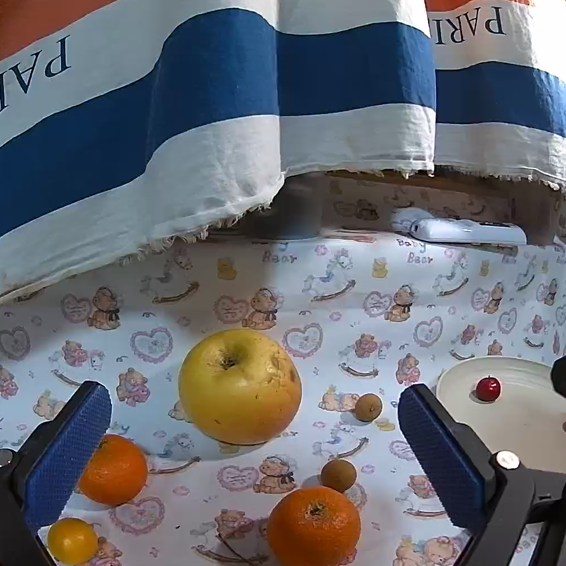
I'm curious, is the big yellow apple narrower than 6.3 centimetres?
no
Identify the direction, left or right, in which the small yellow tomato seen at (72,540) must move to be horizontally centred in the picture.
right
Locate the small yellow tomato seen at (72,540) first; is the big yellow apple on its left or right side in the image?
right
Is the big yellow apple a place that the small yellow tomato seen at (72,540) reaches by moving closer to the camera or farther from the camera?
farther
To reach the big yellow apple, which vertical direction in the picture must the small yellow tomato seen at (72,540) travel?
up
